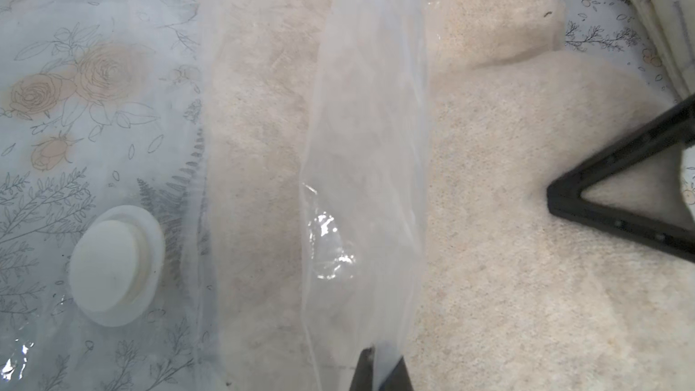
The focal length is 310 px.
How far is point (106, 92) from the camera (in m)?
0.191
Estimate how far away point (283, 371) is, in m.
0.162
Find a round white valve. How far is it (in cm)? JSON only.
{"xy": [119, 253], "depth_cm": 16.7}
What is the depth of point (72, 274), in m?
0.162
